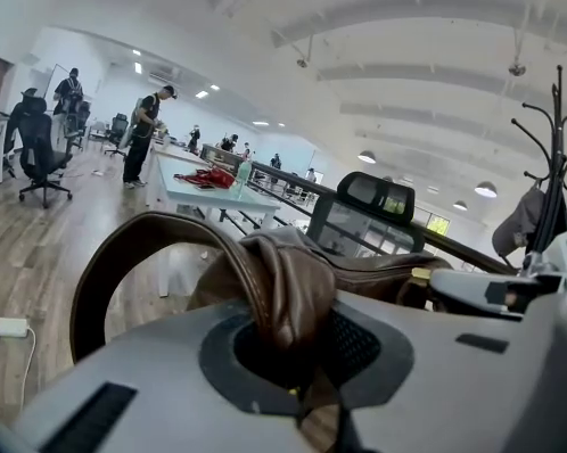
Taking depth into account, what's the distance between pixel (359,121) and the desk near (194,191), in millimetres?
Estimated: 5112 millimetres.
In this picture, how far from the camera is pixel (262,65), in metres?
Estimated at 2.669 metres.
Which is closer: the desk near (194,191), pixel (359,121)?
The desk near (194,191) is nearer.
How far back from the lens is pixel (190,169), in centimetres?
It's roughly 131.4 centimetres from the lens.
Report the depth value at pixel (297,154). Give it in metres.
Approximately 5.080 metres.
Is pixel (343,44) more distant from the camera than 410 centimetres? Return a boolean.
False
